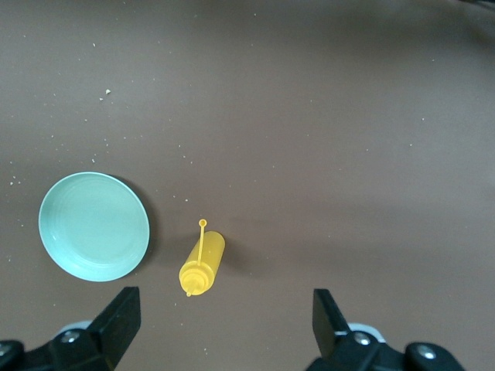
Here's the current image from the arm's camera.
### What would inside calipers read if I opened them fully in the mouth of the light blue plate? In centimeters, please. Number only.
18.5

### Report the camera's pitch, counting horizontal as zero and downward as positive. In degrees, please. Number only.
81

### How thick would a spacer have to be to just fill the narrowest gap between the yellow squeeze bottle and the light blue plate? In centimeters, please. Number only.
9.0

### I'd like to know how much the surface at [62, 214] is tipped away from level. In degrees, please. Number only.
14

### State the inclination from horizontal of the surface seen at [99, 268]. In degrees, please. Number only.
30

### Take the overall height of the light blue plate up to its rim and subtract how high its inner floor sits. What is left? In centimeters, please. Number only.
1.8

